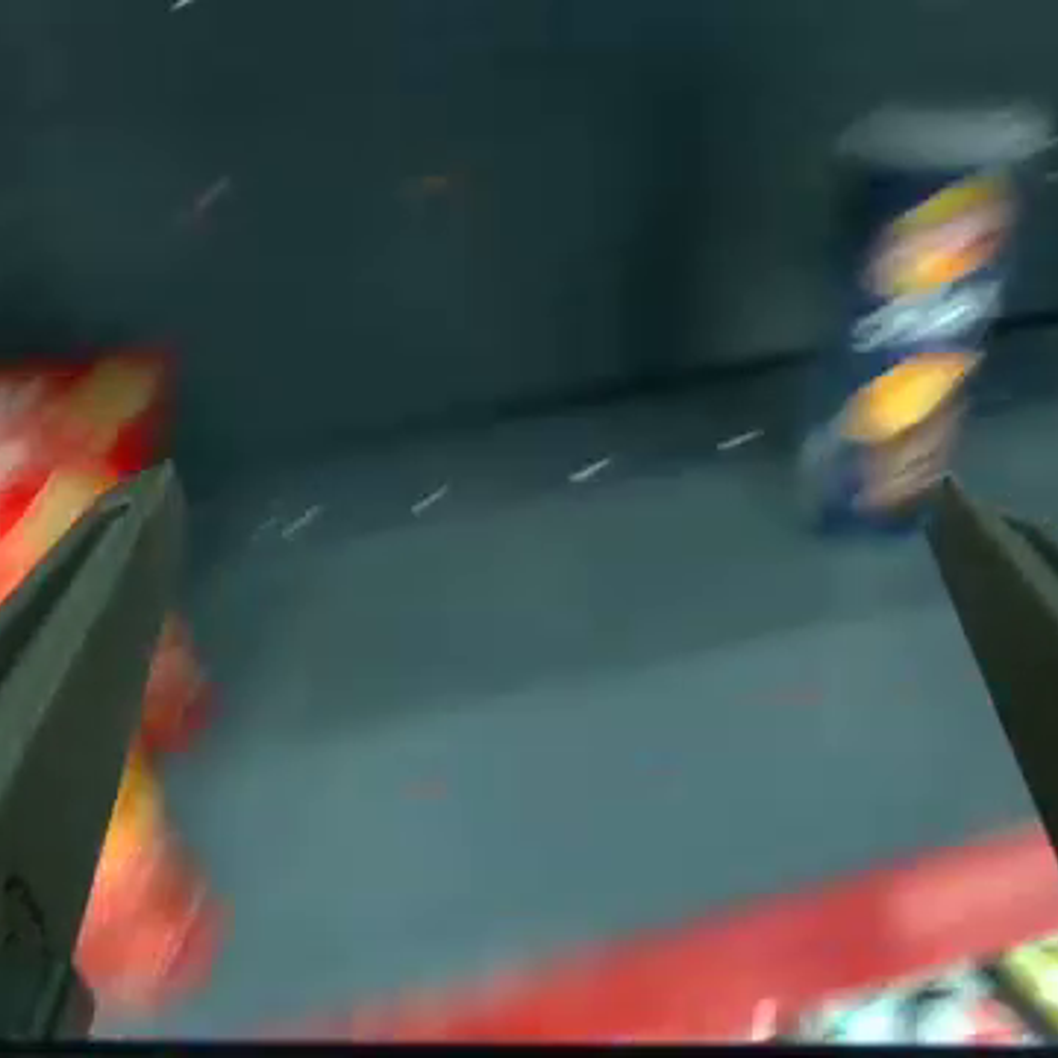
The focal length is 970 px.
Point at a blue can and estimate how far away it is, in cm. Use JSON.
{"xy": [927, 160], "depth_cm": 39.6}
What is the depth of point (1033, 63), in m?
0.526
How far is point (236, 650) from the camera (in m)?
0.458
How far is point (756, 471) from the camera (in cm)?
56.8
